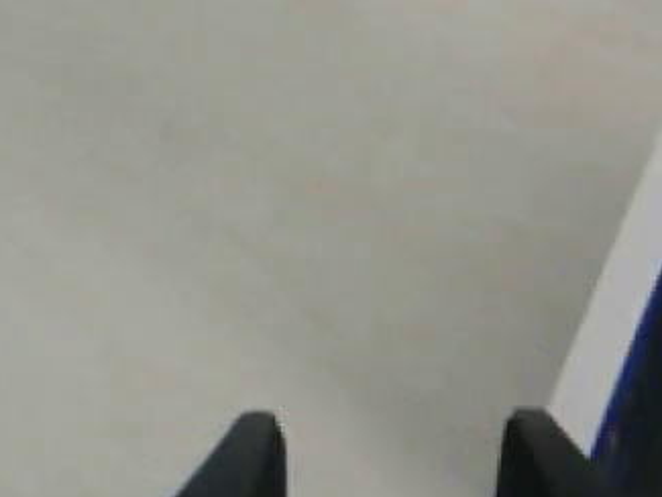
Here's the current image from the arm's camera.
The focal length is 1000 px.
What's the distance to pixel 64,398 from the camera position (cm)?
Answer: Approximately 48.5 centimeters
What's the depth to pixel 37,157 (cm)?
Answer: Approximately 54.8 centimeters
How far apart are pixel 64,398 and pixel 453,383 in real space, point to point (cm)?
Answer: Approximately 18.5 centimeters
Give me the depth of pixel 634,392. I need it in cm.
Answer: Approximately 23.7 centimeters
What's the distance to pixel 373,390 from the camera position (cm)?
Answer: Approximately 44.5 centimeters
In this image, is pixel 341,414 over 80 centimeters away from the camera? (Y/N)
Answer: N
